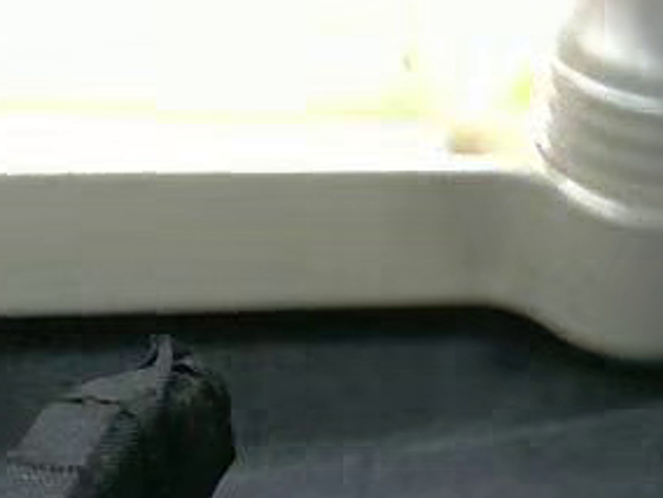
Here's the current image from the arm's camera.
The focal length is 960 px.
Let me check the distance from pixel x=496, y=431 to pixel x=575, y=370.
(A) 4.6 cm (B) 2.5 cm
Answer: B
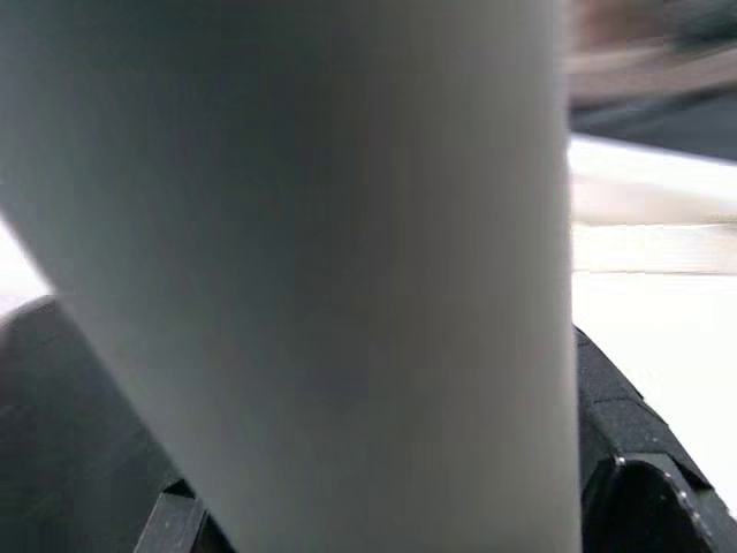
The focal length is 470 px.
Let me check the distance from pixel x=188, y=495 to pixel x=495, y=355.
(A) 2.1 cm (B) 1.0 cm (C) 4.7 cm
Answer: C
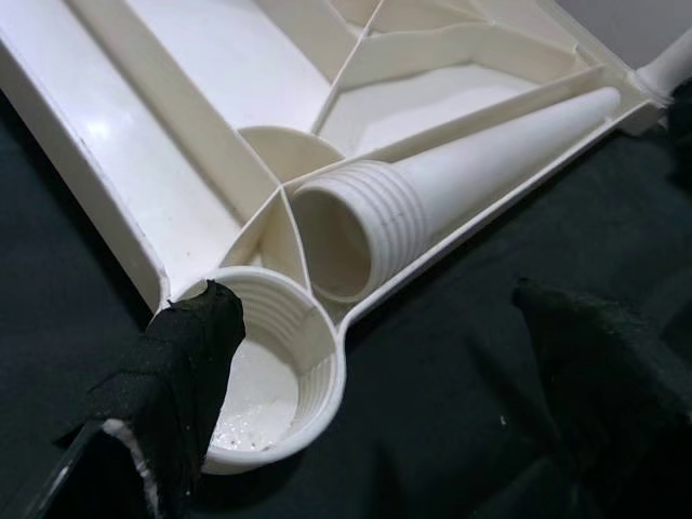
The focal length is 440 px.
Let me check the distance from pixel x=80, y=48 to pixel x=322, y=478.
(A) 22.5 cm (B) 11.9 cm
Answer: A
